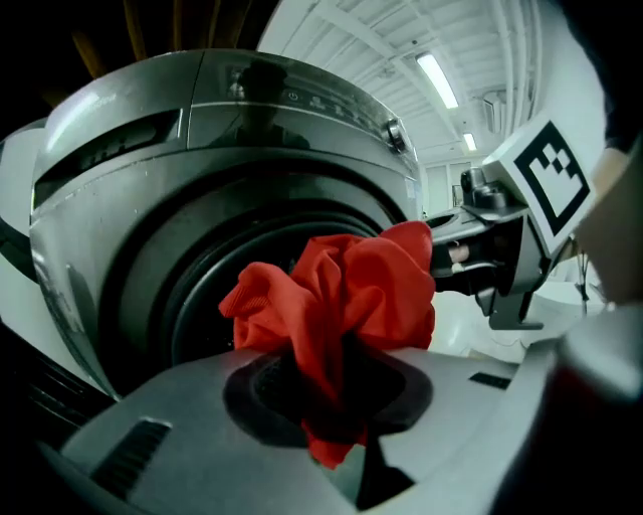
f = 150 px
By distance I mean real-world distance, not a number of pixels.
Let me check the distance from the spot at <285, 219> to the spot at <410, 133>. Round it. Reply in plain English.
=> Close to 4.12m.
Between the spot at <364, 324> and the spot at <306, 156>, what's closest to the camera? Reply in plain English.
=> The spot at <364, 324>, it seems.
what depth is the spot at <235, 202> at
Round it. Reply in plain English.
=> That's 0.11m.
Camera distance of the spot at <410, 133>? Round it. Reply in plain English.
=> Depth: 2.47m.
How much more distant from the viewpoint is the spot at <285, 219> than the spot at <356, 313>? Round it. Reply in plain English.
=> 0.02m farther.
